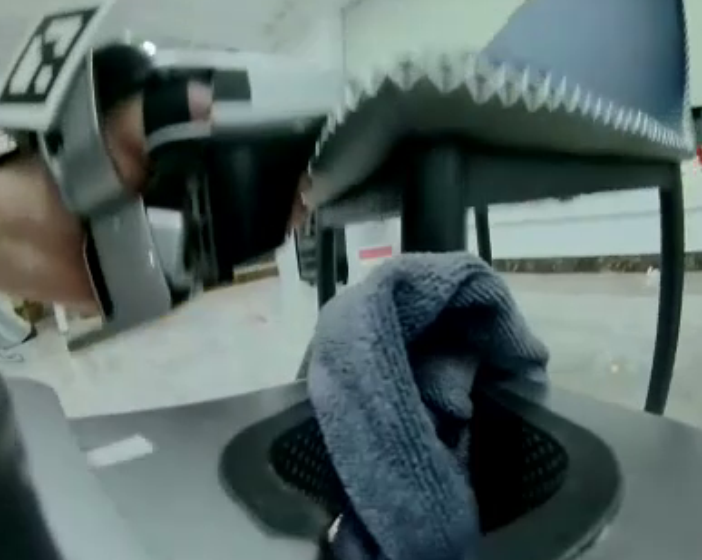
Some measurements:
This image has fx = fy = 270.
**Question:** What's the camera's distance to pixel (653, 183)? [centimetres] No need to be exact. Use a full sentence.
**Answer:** From where the picture was taken, pixel (653, 183) is about 13 centimetres away.

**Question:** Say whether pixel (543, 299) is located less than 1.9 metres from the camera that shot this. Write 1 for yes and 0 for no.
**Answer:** 1

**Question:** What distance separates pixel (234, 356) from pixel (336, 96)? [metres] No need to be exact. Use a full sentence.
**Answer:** Pixel (336, 96) lies at a distance from pixel (234, 356) of about 1.02 metres.

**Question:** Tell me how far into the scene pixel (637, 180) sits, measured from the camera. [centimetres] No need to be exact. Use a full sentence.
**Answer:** Along the camera's viewing axis, pixel (637, 180) is 12 centimetres out.

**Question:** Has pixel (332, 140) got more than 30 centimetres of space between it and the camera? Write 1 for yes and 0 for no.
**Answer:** 0

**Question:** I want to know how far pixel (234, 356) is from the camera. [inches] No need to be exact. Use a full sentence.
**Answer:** Measured from the camera, pixel (234, 356) is 39 inches away.

